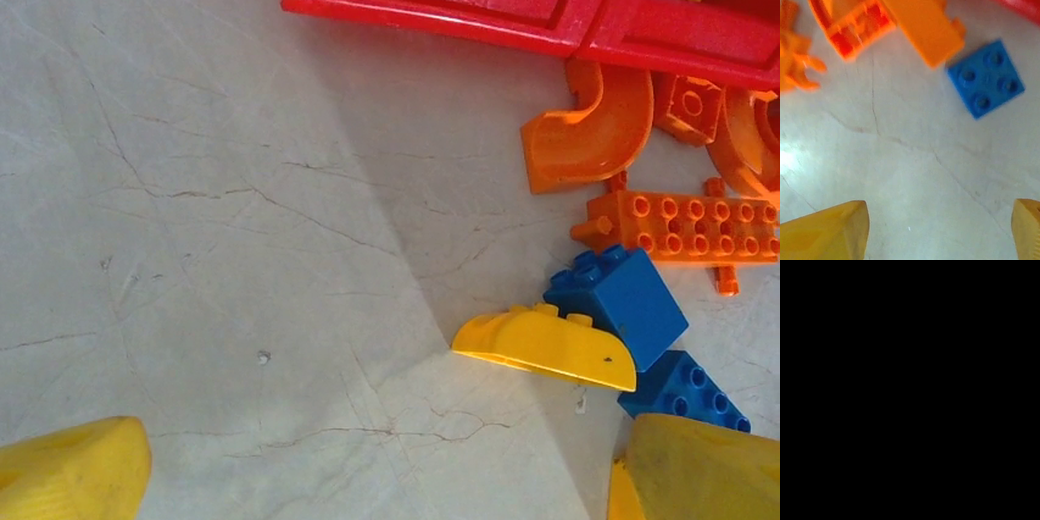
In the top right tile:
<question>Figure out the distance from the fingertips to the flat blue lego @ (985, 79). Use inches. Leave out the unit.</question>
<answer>2.8</answer>
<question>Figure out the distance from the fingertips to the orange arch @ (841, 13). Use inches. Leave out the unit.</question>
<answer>4.1</answer>
